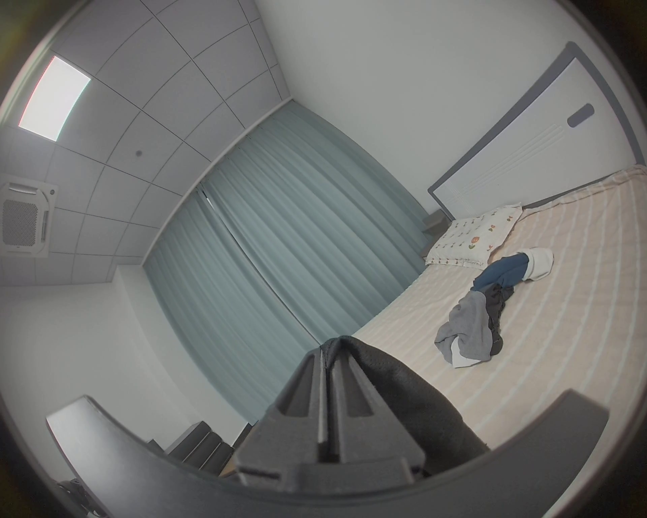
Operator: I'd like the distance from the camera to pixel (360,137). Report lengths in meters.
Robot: Approx. 1.535 meters.
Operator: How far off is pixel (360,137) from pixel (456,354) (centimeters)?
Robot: Approx. 189.5 centimeters.
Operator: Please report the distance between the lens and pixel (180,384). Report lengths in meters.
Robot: Approx. 1.442 meters.
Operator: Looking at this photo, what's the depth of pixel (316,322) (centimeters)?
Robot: Approx. 165.7 centimeters.
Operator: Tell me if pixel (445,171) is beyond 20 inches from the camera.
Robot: Yes.
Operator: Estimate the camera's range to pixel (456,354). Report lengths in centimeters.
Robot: Approx. 40.1 centimeters.
